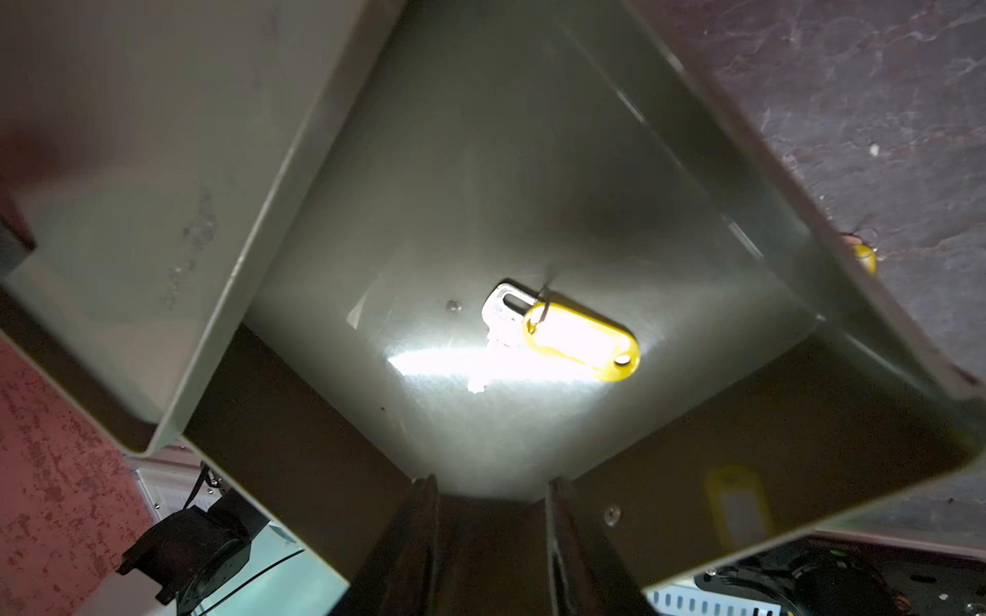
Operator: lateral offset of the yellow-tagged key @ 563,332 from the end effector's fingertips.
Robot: Right: 3.0 centimetres.
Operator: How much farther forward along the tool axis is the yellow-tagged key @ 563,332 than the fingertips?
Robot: 5.9 centimetres.
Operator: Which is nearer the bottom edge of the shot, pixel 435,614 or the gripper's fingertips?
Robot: Pixel 435,614.
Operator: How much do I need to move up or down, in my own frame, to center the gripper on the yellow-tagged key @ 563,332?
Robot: Up: 1.4 centimetres.
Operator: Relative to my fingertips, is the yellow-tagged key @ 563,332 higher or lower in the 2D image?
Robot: Higher.
